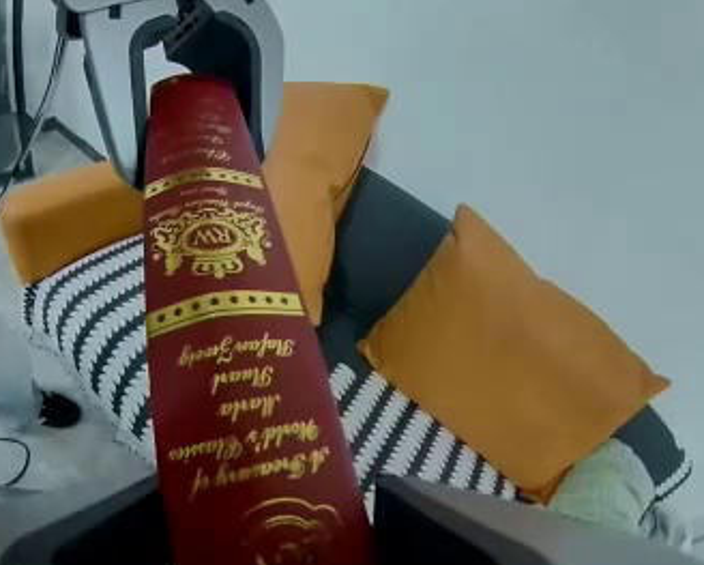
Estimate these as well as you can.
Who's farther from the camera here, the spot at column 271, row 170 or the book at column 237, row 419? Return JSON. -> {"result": "spot at column 271, row 170"}
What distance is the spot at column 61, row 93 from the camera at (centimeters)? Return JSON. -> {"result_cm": 131.5}
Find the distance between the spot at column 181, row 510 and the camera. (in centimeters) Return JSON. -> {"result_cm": 6.9}
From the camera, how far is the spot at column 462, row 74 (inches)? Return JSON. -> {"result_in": 24.1}
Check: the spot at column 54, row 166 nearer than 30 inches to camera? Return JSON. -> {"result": false}
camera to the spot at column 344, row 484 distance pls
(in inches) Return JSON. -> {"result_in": 3.5}
